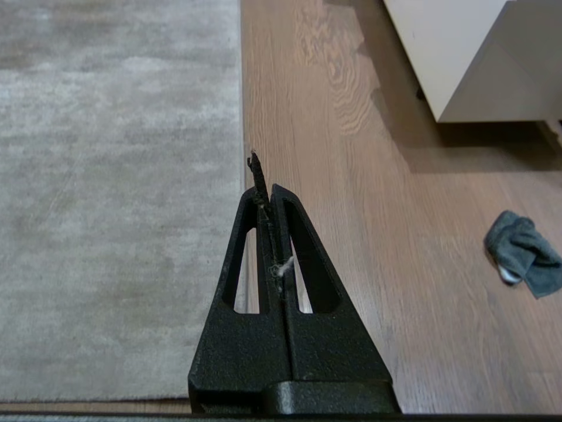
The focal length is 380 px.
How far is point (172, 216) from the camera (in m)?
0.896
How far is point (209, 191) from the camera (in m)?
0.933
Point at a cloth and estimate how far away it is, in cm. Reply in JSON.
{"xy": [524, 254], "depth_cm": 79.9}
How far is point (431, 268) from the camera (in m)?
0.821
